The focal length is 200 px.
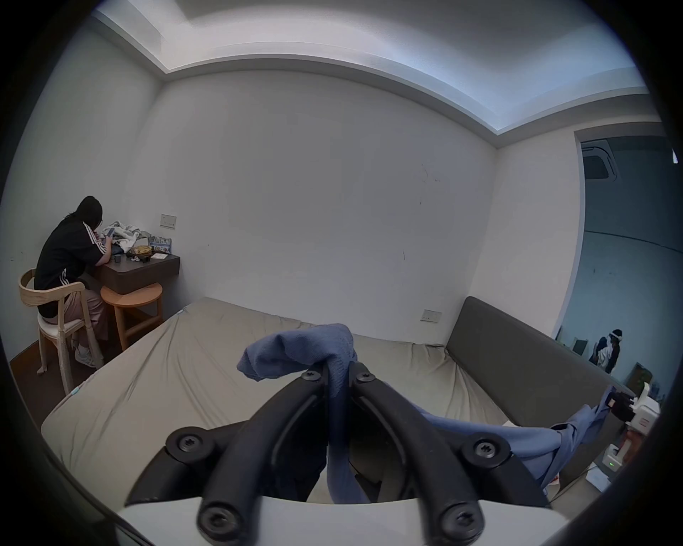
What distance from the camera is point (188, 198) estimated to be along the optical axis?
1135 millimetres

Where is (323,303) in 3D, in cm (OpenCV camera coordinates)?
(-12.3, 20.2, 138.1)

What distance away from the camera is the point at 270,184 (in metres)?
1.18

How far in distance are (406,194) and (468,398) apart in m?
1.36

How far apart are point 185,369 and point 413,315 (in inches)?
57.79

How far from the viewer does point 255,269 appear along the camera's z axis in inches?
50.90

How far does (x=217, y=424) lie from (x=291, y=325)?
0.87 metres

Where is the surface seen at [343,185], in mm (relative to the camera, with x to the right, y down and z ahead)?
(8, -575, 1229)

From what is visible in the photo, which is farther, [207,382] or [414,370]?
[414,370]

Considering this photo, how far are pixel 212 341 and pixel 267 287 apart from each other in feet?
1.78

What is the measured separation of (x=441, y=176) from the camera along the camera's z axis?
1.26 meters

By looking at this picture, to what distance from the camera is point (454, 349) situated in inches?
54.48

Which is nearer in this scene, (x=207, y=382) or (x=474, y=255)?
(x=207, y=382)

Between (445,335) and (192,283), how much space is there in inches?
81.80

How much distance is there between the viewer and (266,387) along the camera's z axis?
725 millimetres

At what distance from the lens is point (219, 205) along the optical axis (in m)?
1.18

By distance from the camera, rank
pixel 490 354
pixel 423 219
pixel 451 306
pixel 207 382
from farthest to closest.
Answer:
pixel 451 306, pixel 423 219, pixel 490 354, pixel 207 382

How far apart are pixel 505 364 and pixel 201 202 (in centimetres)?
225.0

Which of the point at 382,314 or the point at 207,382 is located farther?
the point at 382,314

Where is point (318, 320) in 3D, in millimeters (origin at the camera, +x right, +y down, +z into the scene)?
(-165, 326, 1403)

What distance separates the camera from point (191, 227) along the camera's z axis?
1.19m

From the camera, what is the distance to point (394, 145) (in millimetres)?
1192

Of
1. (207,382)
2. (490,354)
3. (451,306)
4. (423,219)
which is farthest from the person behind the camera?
(451,306)
